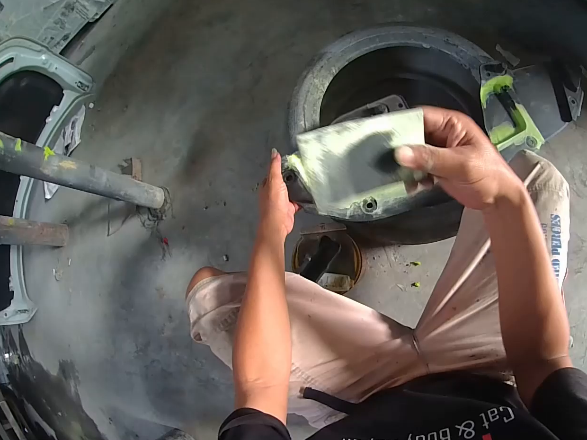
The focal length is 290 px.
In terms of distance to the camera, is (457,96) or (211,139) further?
(211,139)

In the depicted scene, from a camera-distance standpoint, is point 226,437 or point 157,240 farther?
point 157,240

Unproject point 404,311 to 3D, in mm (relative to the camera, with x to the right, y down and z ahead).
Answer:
(281, 236, 685)

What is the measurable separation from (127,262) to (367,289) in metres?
0.886

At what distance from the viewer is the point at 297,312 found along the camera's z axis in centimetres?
46.6

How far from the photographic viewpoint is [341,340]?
0.442 meters

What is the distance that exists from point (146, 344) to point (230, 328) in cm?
71.0

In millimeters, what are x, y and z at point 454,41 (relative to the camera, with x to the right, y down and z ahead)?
(362, -455, 536)

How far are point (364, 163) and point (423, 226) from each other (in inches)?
13.30

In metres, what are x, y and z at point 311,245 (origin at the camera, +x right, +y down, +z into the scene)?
(0.037, 0.051, 0.595)

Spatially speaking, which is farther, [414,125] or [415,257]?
[415,257]

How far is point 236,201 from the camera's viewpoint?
0.864 meters

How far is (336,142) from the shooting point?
0.230 meters

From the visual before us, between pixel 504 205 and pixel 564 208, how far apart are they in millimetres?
242

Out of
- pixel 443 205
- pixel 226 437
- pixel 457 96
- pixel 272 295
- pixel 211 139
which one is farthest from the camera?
pixel 211 139

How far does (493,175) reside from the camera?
0.726 ft

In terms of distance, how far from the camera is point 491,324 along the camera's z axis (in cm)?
34.8

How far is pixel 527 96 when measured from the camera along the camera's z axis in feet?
1.496

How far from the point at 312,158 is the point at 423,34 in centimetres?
60.5

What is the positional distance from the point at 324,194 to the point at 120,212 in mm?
1080

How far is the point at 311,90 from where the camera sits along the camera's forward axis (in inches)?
24.72

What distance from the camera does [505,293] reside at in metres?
0.274

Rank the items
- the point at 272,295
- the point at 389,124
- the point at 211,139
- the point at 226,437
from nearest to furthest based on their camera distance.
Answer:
the point at 389,124
the point at 226,437
the point at 272,295
the point at 211,139
